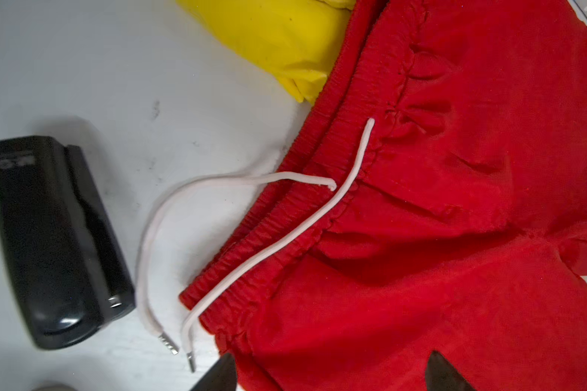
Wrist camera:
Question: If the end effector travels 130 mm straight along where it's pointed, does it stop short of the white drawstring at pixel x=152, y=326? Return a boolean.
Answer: False

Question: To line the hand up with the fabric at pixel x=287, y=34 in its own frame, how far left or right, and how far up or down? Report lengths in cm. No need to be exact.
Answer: To center the fabric at pixel x=287, y=34 on the tool axis, the gripper moves 3 cm to the left and 12 cm up.

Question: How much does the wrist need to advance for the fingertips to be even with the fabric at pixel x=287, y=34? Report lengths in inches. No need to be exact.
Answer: Still 6 in.

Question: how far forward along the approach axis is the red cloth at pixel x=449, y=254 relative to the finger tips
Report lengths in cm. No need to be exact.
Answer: Around 13 cm forward.

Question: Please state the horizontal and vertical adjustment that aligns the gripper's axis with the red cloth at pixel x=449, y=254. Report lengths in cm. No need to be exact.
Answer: The sideways and vertical offset from the gripper's axis to the red cloth at pixel x=449, y=254 is 11 cm to the right and 4 cm down.

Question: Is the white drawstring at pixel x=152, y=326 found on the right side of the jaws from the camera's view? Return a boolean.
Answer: False

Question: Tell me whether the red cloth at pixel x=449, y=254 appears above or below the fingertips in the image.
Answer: In the image, the red cloth at pixel x=449, y=254 is above the fingertips.

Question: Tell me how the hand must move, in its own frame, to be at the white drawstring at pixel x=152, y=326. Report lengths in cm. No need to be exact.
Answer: Move the gripper 12 cm to the left, 5 cm down and 7 cm forward.

